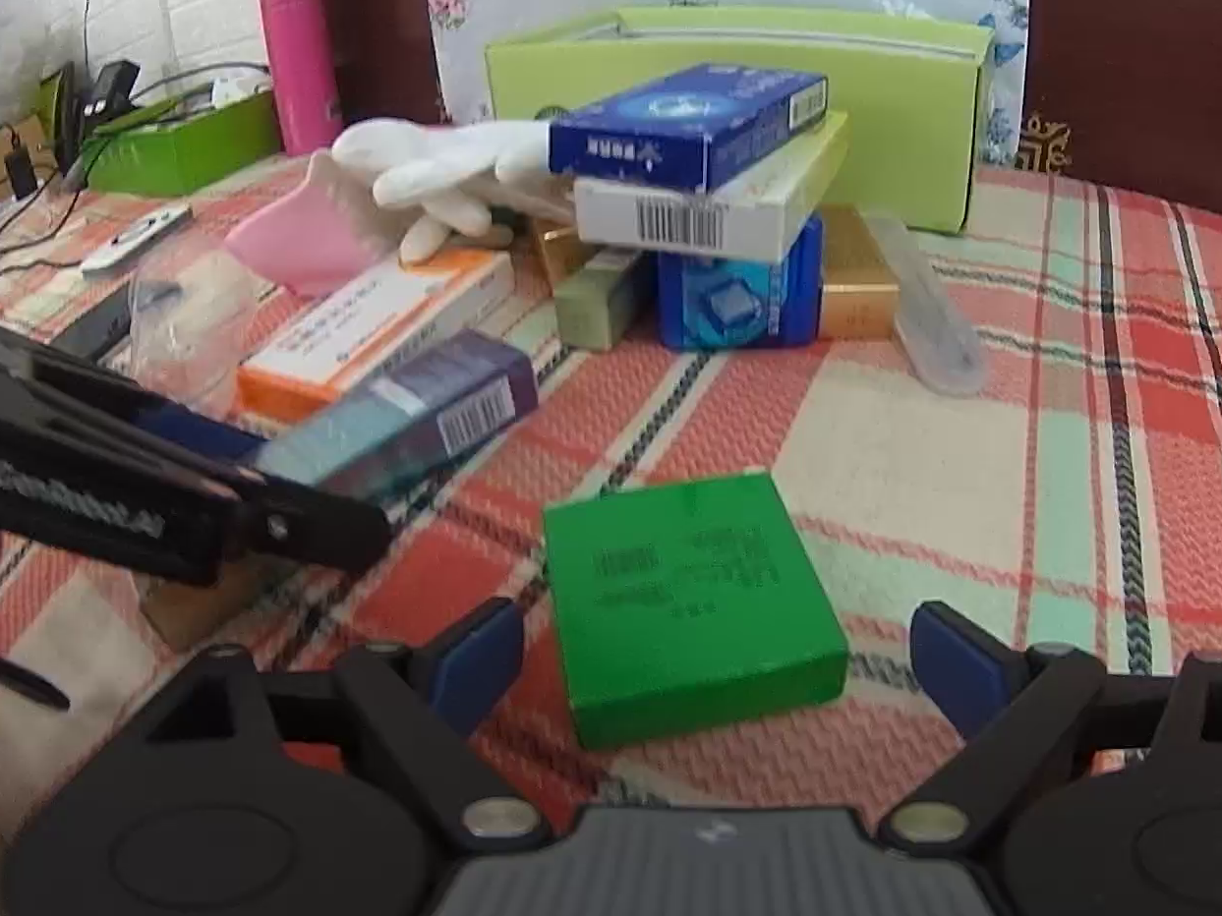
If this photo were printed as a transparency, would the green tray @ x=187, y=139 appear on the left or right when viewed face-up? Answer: left
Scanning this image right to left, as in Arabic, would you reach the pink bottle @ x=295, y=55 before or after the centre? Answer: after
